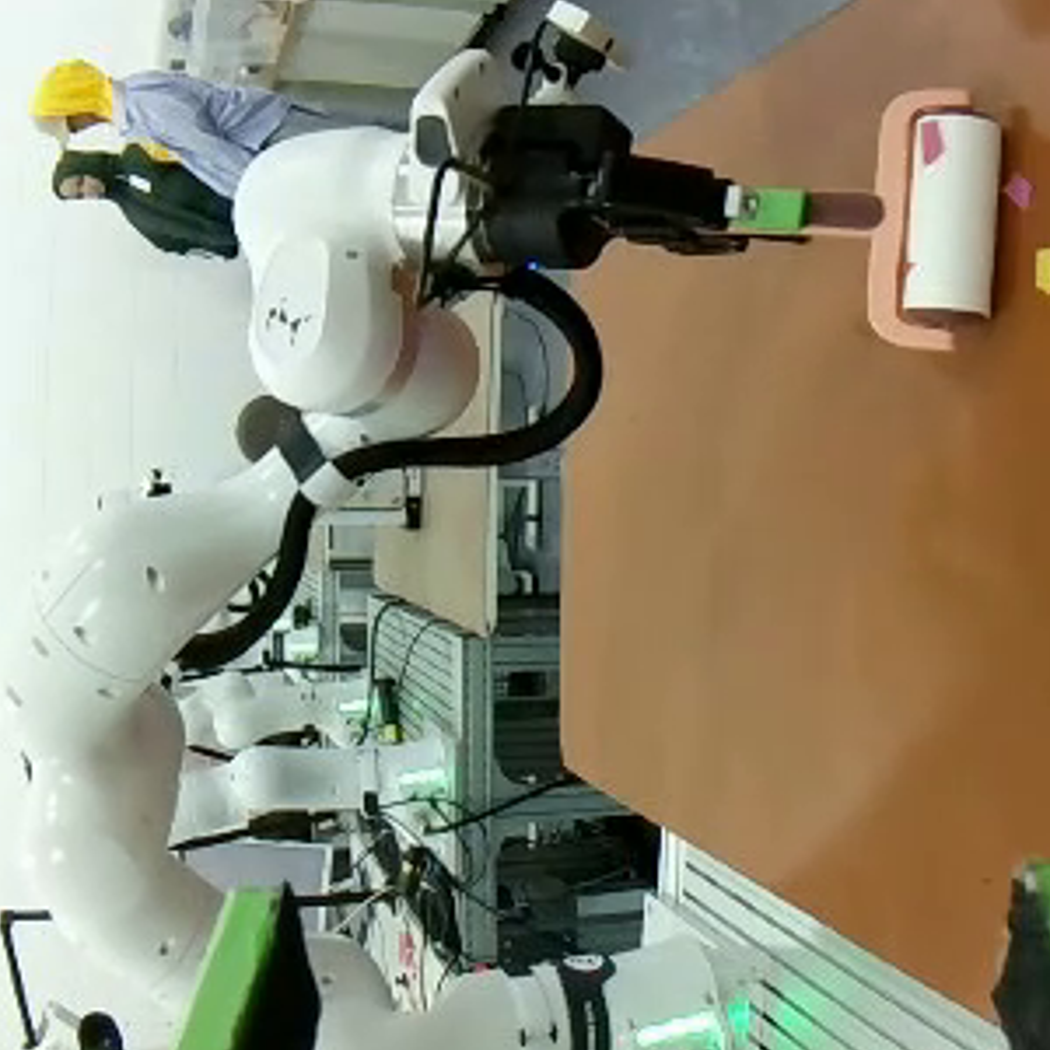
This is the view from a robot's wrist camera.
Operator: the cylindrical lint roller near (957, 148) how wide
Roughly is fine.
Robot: 5 centimetres
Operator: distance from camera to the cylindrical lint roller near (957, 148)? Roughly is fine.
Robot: 61 centimetres
